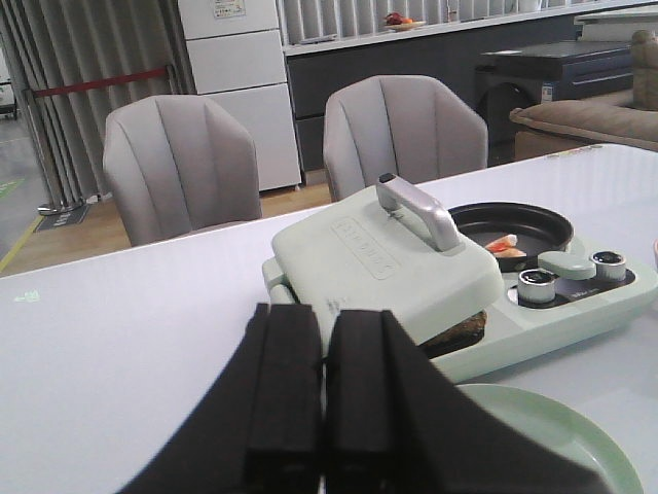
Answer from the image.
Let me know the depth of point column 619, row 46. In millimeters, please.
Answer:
2114 mm
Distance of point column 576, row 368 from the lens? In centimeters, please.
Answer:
47.9 cm
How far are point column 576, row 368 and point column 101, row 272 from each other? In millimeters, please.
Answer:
693 mm
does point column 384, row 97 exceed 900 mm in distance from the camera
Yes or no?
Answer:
yes
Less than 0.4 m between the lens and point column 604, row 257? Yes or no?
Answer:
no
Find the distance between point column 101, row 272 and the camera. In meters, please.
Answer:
0.820 m
